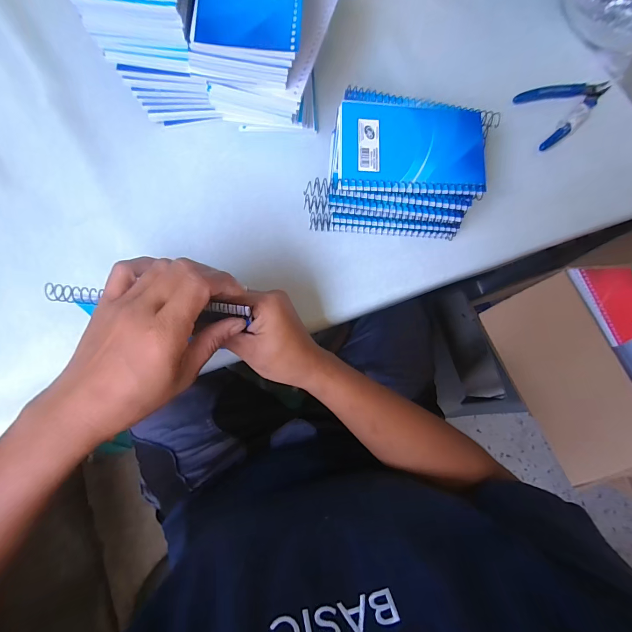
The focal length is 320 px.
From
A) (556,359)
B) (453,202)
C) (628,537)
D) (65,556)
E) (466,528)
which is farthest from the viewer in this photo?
(628,537)

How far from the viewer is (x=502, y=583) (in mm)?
187

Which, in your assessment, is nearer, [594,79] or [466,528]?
[466,528]

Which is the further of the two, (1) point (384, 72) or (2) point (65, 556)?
(2) point (65, 556)

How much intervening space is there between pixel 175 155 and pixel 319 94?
17.1 centimetres

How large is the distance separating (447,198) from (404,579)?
0.955 feet

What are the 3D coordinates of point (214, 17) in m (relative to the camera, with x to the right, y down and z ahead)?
(-0.078, -0.231, 0.252)

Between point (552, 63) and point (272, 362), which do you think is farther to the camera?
point (552, 63)

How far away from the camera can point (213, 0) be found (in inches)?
9.96

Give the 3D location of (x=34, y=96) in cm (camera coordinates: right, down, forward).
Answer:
(-29.4, -22.9, 33.9)

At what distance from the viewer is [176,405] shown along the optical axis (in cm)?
46.7

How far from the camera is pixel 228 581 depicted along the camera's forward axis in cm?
21.4

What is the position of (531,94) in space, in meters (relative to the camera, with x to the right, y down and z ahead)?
(0.244, -0.251, 0.368)

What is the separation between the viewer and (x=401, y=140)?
11.49 inches

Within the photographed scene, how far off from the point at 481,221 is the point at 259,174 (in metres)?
0.246

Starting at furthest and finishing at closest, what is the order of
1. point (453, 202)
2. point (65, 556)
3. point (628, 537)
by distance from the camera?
point (628, 537)
point (65, 556)
point (453, 202)

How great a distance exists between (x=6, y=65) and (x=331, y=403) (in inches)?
19.06

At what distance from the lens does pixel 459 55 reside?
380mm

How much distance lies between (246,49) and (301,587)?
384 mm

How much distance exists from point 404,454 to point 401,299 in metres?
0.150

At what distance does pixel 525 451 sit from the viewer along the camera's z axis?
1.066m

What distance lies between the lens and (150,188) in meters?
0.334

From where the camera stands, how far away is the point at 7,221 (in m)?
0.319
